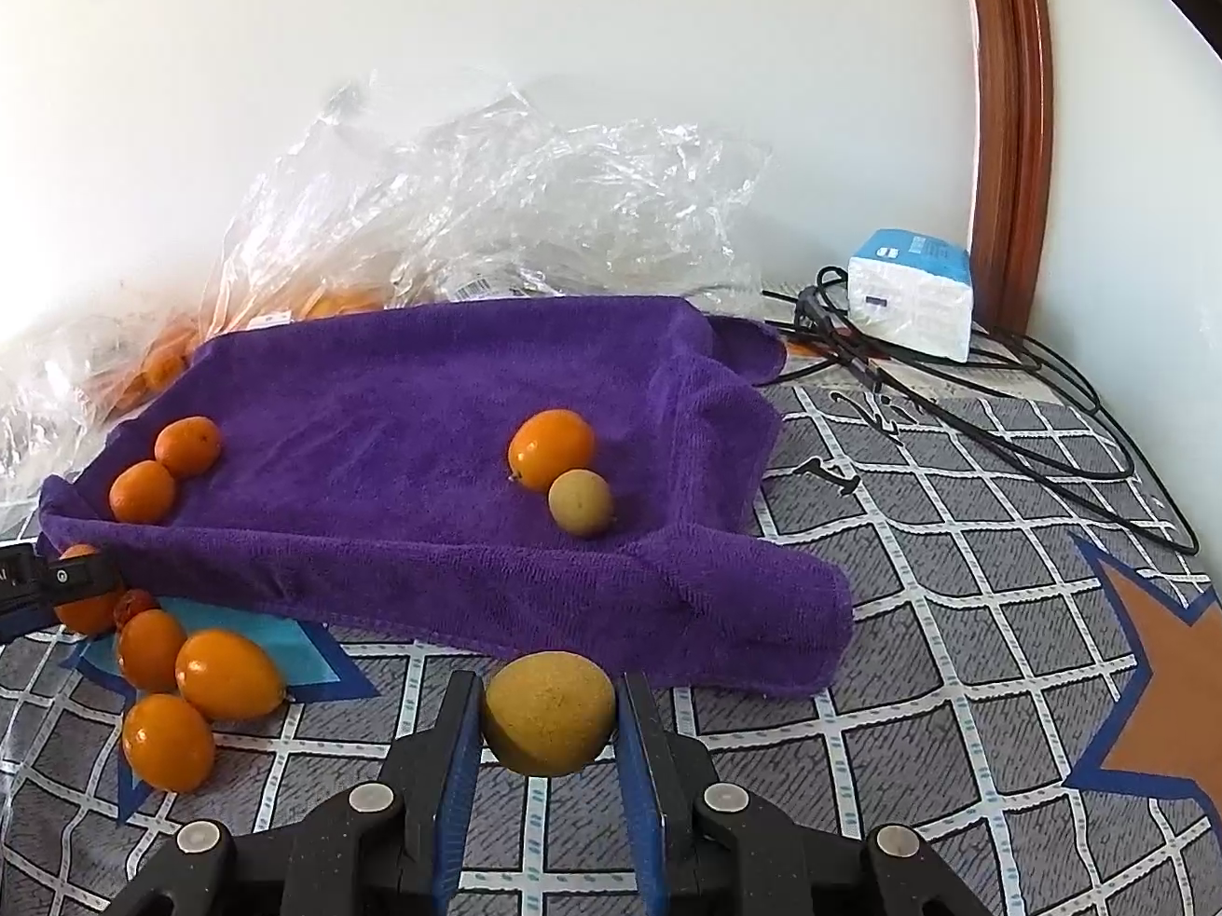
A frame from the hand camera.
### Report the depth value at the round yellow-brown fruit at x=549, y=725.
100 millimeters.

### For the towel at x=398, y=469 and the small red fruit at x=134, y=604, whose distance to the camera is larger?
It's the towel.

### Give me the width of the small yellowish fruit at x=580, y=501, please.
roughly 23 millimeters

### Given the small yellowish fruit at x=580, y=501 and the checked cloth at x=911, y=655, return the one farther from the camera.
It's the small yellowish fruit.

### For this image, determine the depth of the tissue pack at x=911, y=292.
That's 288 millimeters.

